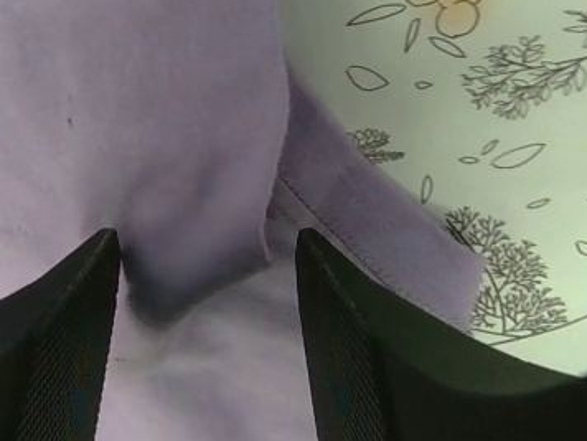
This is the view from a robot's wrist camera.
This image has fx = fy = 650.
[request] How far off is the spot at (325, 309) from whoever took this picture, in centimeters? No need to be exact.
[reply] 11 cm
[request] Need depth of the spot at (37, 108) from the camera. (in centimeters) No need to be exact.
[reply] 14 cm
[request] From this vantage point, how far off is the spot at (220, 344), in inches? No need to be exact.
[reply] 7 in
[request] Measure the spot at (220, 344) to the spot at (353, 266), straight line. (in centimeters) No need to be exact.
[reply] 7 cm
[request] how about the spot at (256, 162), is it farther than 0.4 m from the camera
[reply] No
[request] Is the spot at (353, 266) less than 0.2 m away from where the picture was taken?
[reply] Yes
